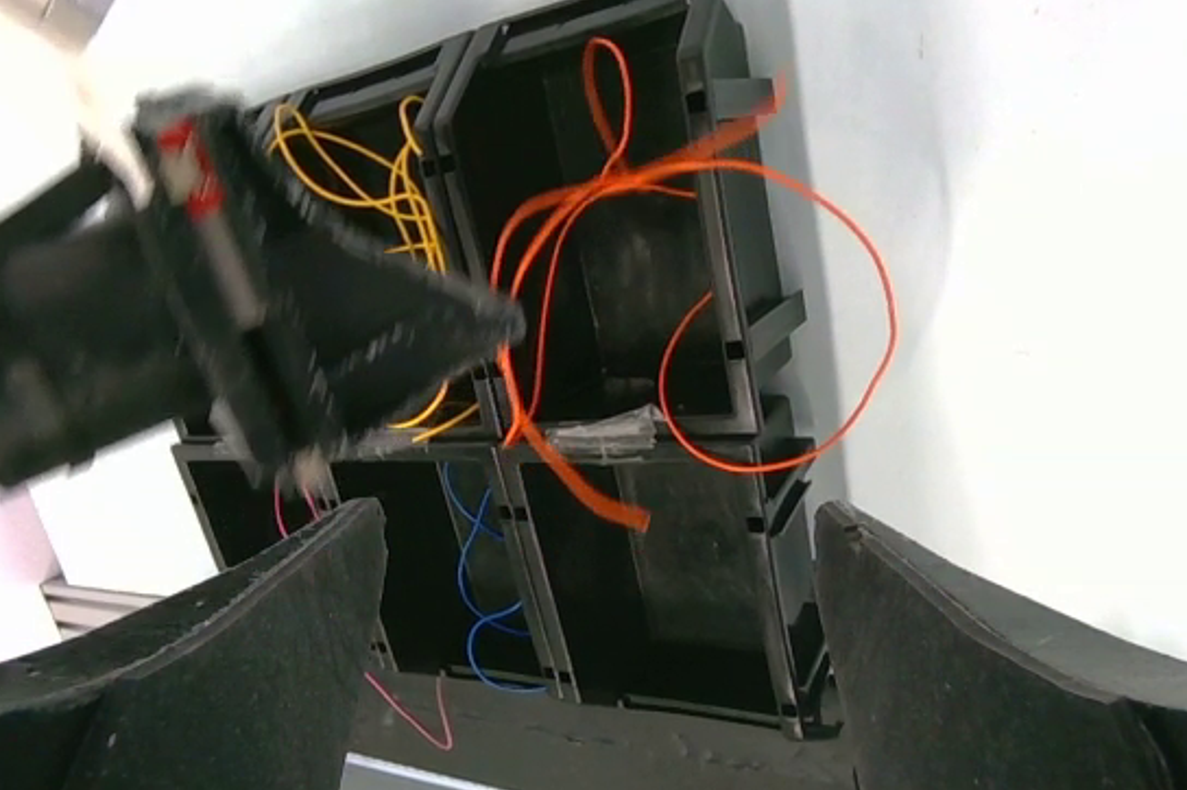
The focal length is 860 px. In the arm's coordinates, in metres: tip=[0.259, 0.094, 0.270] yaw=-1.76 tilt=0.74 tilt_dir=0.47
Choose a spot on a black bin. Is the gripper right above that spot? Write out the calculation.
Black bin: pixel (513, 127)
Spot straight below the gripper: (897, 285)
Error right in the image ≈ -0.164 m
Error up in the image ≈ 0.064 m
Image right, in the arm's axes = (cos(yaw), sin(yaw)) = (cos(-1.76), sin(-1.76)) = (-0.188, -0.982)
Image up, in the arm's axes = (-sin(yaw), cos(yaw)) = (0.982, -0.188)
Move = error right · image right + error up · image up = -0.164 · (-0.188, -0.982) + 0.064 · (0.982, -0.188) = (0.094, 0.149) m
New position = tip + move = (0.259, 0.094) + (0.094, 0.149) = (0.353, 0.243) m
Distance to move = √(0.094² + 0.149²) = 0.176 m
Lined up (within 0.02 m)? 0.176 ≥ 0.02, so no
